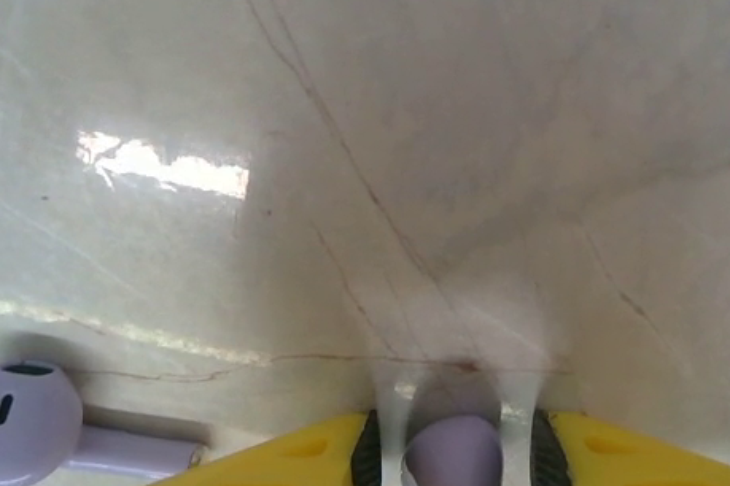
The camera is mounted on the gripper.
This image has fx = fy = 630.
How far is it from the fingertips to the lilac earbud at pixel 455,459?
0.3 in
